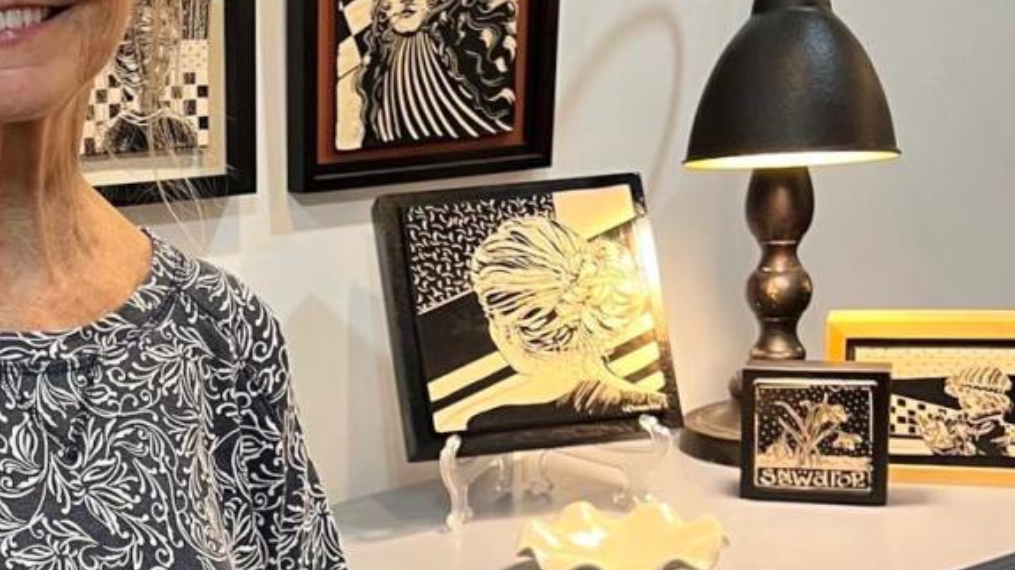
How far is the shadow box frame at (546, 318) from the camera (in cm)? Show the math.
Endpoints: (389, 337), (663, 298)
Real span ≈ 27.6 cm
Apparent span = √((663 − 389)² + (337 − 298)²) = 277 px
Focal length ≈ 1880 px
Distance from the camera = focal length × real span ÷ apparent span = 1880 × 27.6 ÷ 277 = 187.3 cm
